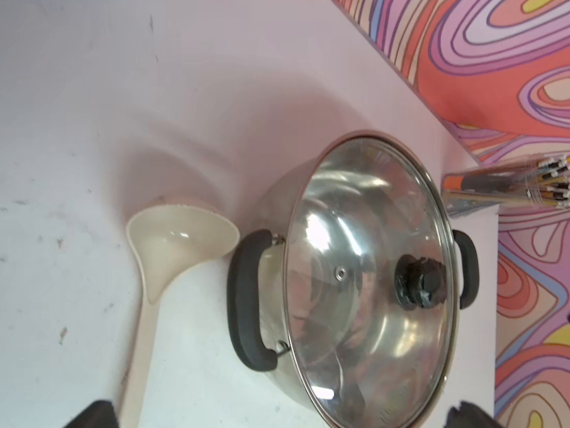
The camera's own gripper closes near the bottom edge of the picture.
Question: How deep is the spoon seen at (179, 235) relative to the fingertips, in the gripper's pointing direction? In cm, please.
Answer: 20.6 centimetres

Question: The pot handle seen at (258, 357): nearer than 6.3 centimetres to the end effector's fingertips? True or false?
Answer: false

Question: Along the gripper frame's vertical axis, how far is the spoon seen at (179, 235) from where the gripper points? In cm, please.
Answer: down: 5.6 centimetres

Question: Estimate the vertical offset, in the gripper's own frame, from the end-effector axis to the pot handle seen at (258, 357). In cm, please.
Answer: down: 7.5 centimetres

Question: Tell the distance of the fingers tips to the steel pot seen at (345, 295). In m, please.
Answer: 0.358 metres

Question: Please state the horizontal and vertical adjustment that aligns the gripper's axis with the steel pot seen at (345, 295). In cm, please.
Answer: right: 7.9 centimetres, down: 18.5 centimetres

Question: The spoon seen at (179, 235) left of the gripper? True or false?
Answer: true

